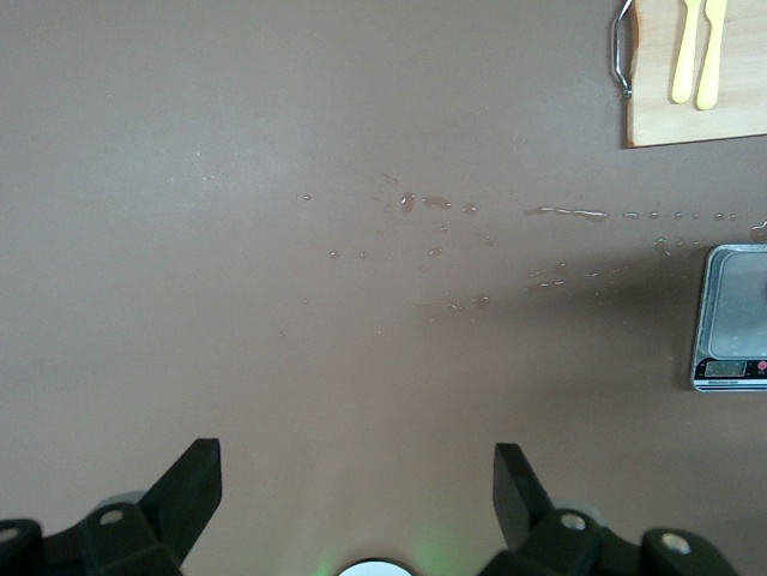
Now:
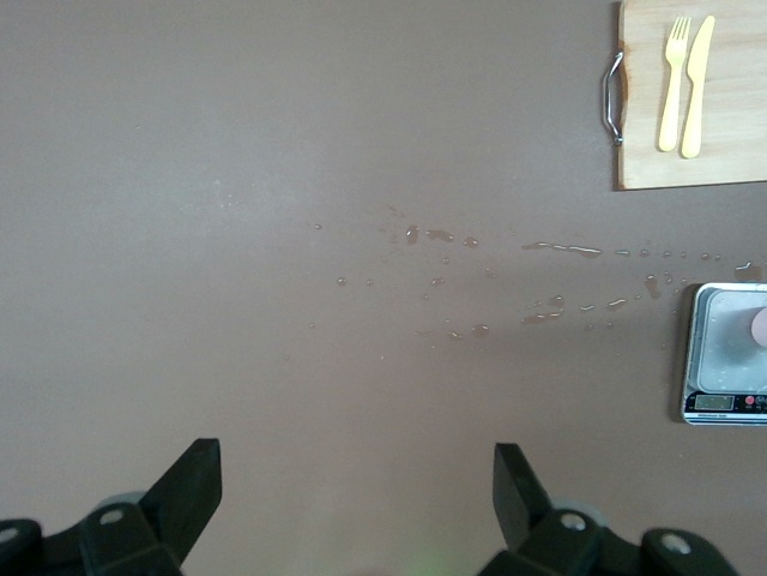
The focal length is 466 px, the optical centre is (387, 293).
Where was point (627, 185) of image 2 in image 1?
[636, 142]
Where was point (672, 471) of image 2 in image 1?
[680, 438]
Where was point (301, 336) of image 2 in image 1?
[295, 313]
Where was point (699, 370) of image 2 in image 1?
[710, 336]
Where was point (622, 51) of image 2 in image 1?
out of view
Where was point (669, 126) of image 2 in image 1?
[683, 75]
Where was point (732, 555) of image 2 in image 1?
[739, 518]
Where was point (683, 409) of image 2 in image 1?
[693, 377]
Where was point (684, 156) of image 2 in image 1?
[700, 108]
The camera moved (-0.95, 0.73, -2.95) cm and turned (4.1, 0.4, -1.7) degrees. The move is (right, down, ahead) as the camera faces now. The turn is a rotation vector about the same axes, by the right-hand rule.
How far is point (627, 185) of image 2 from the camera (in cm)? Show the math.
In image 1: (636, 142)
Lens distortion: small
Corrected for the turn = (636, 142) rotated by (-4.1, -0.4, 1.7) degrees = (631, 186)
Parallax in x = 631 - 627 = 4 px, too small to triangulate
Depth by eye: about 61.1 cm
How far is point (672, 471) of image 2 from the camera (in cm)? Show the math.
In image 1: (680, 438)
Lens distortion: small
Corrected for the turn = (680, 438) rotated by (-4.1, -0.4, 1.7) degrees = (678, 484)
Parallax in y = 484 - 471 = 13 px
Pixels from centre = 484 - 293 = 191 px
Depth = (focal length * move down - pixels from centre * move ahead) / parallax = (466 * 0.73 - 191 * (-2.95)) / 13 = (340.18 - (-563.45)) / 13 = 903.63 / 13 = 69.5 cm
